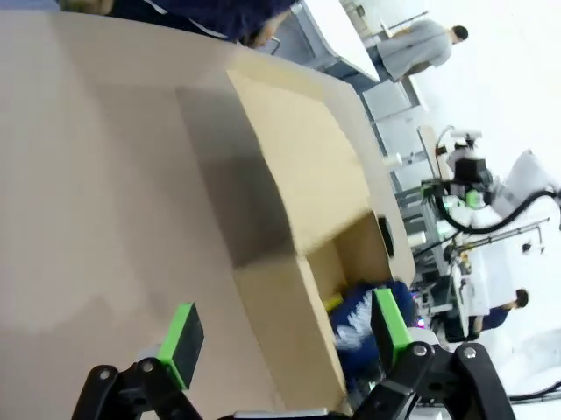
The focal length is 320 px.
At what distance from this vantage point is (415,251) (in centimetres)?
238.5

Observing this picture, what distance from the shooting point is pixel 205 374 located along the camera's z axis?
0.26m

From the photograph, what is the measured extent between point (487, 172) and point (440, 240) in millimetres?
1847

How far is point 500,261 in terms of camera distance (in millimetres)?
2158

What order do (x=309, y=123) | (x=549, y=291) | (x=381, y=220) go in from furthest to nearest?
(x=549, y=291) > (x=381, y=220) > (x=309, y=123)

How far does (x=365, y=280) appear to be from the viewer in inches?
19.70

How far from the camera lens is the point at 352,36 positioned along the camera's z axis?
118.3cm

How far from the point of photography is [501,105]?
300.1 cm

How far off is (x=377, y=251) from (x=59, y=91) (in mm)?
464

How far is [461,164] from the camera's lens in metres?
0.57

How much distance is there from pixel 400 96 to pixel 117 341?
3.73 m

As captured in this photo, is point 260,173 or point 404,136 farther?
point 404,136

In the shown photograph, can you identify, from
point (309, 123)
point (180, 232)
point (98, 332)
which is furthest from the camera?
point (309, 123)

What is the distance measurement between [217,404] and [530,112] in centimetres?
418.3

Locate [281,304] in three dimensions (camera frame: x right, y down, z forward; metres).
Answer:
(0.000, 0.086, 0.294)

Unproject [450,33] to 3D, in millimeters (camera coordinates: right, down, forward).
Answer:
(1536, -1644, 2260)

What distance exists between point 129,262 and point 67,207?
0.218 feet

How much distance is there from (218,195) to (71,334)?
0.675 ft

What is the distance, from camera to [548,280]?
240.6 centimetres

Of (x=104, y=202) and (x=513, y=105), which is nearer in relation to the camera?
(x=104, y=202)

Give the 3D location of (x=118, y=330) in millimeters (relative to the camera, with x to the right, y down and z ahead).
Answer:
(-123, 87, 207)

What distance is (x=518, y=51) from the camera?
266.2 cm

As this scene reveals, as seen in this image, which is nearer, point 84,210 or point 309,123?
point 84,210
